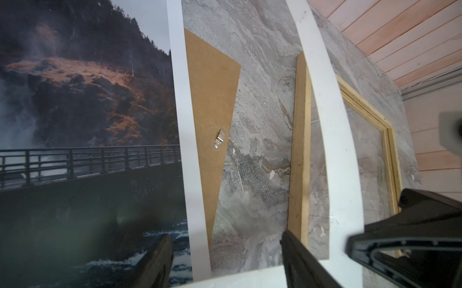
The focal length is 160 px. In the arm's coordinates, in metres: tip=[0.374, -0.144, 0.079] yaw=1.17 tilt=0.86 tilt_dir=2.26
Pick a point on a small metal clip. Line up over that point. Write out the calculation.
Small metal clip: pixel (220, 138)
Spot straight below the gripper: (191, 225)
Offset right in the image ≈ 0.028 m
Offset up in the image ≈ 0.082 m
Image right, in the arm's axes = (cos(yaw), sin(yaw)) = (cos(1.17), sin(1.17)) = (0.390, 0.921)
Image up, in the arm's axes = (-sin(yaw), cos(yaw)) = (-0.921, 0.390)
Move = offset right × image right + offset up × image up = 0.028 × (0.390, 0.921) + 0.082 × (-0.921, 0.390) = (-0.065, 0.058) m
Target = tip + move = (0.374, -0.144) + (-0.065, 0.058) = (0.309, -0.086) m
Length of the move = √((-0.065)² + 0.058²) = 0.087 m
Lined up already (within 0.02 m)? 0.087 ≥ 0.02, so no
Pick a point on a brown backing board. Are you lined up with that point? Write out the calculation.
Brown backing board: pixel (214, 70)
Spot straight below the gripper: (191, 225)
Offset right in the image ≈ 0.017 m
Offset up in the image ≈ 0.162 m
Image right, in the arm's axes = (cos(yaw), sin(yaw)) = (cos(1.17), sin(1.17)) = (0.390, 0.921)
Image up, in the arm's axes = (-sin(yaw), cos(yaw)) = (-0.921, 0.390)
Move = offset right × image right + offset up × image up = 0.017 × (0.390, 0.921) + 0.162 × (-0.921, 0.390) = (-0.143, 0.079) m
Target = tip + move = (0.374, -0.144) + (-0.143, 0.079) = (0.231, -0.065) m
Length of the move = √((-0.143)² + 0.079²) = 0.163 m
Lined up (within 0.02 m)? 0.163 ≥ 0.02, so no
